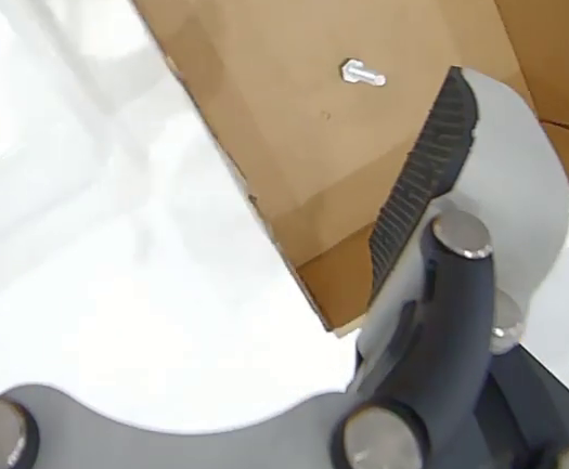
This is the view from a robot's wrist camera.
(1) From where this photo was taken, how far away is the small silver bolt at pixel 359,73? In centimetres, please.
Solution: It's roughly 33 centimetres from the lens.
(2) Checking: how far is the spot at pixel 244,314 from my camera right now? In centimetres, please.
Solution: It's 39 centimetres away.
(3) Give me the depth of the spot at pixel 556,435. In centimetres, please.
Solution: Its depth is about 9 centimetres.
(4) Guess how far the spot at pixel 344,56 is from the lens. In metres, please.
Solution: I'd say 0.32 metres.
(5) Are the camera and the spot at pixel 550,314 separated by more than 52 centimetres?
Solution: Yes
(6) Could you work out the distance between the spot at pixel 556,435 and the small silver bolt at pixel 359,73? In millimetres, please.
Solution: I get 268 millimetres.
